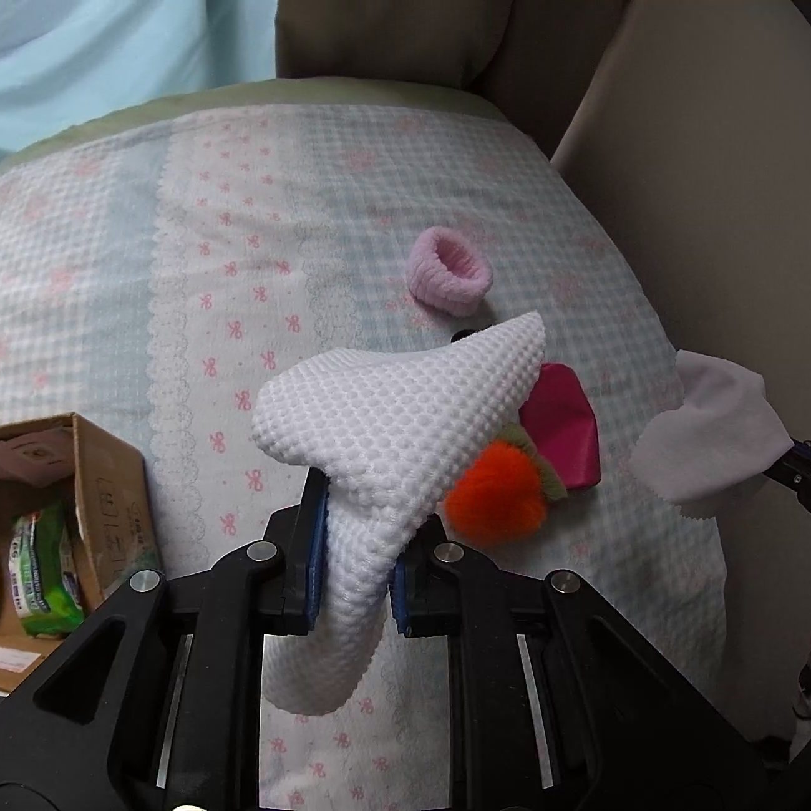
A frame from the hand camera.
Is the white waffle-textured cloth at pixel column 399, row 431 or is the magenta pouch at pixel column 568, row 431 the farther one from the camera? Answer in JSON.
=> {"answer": "magenta pouch"}
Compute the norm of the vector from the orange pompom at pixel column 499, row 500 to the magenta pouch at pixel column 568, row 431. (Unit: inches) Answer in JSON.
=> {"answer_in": 3.0}
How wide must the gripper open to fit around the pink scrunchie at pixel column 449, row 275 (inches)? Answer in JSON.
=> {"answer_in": 2.8}
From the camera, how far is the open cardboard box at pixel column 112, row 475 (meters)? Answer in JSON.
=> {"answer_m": 0.195}
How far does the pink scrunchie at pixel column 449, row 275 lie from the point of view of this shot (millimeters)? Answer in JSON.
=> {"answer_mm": 287}
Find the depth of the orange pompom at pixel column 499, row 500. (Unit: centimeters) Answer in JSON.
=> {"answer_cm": 22.6}
